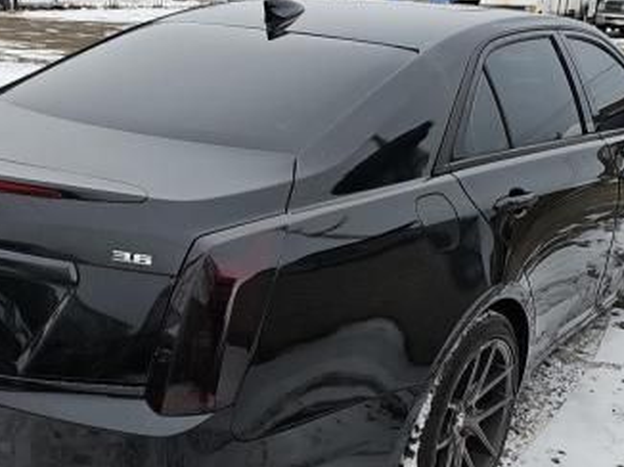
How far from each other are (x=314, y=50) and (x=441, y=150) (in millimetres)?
617

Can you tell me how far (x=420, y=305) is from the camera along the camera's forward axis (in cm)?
215

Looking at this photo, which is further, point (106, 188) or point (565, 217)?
point (565, 217)

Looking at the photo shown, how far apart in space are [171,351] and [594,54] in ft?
8.59

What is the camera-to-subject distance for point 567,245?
9.78 ft

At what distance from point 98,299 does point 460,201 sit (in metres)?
1.09

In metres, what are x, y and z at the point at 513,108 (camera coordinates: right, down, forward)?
(0.70, -0.43, 2.85)

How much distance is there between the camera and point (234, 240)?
175 cm

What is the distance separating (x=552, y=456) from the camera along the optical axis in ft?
9.84

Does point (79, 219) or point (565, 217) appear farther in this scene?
point (565, 217)

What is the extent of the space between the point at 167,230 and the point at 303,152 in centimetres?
51

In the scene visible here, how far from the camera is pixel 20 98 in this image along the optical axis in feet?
8.97

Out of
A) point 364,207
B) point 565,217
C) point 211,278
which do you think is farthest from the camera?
point 565,217

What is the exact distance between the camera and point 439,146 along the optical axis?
239cm

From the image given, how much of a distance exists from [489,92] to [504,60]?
21 centimetres

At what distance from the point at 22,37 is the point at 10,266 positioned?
57.3 ft

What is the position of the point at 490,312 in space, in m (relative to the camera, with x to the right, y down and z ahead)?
(0.55, 0.24, 2.52)

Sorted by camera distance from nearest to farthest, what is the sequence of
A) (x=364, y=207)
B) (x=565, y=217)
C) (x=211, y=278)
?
(x=211, y=278), (x=364, y=207), (x=565, y=217)

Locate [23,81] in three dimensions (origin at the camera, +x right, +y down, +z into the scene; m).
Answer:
(-1.02, -0.54, 3.01)

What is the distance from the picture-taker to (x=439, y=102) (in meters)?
2.47

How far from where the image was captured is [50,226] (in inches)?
70.6

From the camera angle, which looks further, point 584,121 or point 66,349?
point 584,121

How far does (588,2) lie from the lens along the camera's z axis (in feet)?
115
